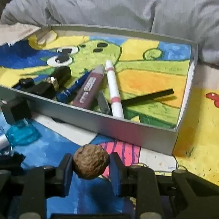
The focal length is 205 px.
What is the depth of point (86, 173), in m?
0.128
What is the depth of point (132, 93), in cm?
27.7
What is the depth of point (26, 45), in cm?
41.7
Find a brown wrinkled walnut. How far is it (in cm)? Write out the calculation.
Location: (90, 165)
Endpoints: (91, 144), (91, 179)
Size in pixels = 179 - 144 = 35 px
Actual size ~ 2.4 cm
Depth = focal length * actual size / size in pixels = 205 * 2.4 / 35 = 14.1 cm
